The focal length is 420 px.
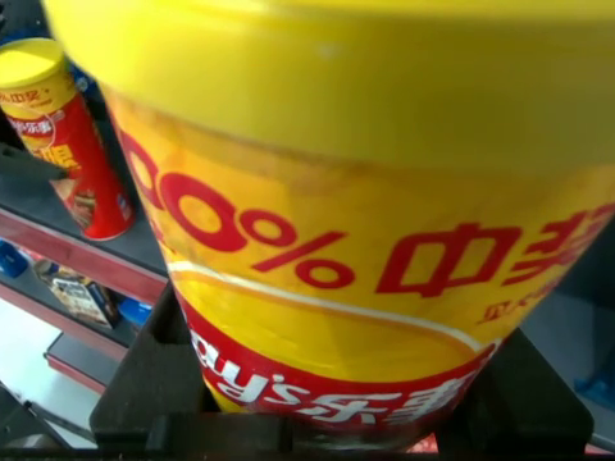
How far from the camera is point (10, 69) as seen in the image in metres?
0.33

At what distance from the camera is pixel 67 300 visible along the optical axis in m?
0.84

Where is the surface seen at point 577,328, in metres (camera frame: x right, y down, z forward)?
(0.234, 0.085, 0.372)

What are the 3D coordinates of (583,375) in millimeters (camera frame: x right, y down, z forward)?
(222, 117, 345)

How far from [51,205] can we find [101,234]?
0.12 m

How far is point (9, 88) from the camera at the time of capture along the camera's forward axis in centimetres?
32.0

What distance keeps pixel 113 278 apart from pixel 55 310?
0.55 m

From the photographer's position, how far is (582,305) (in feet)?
1.26

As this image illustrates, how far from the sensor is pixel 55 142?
14.53 inches

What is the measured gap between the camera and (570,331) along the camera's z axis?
0.37m

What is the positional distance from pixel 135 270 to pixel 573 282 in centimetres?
44.7

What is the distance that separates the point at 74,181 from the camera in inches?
16.05

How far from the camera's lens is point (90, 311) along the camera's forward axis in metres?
0.84

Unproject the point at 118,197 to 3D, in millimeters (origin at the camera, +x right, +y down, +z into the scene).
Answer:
(-213, -37, 461)

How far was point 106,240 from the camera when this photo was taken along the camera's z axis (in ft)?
1.59
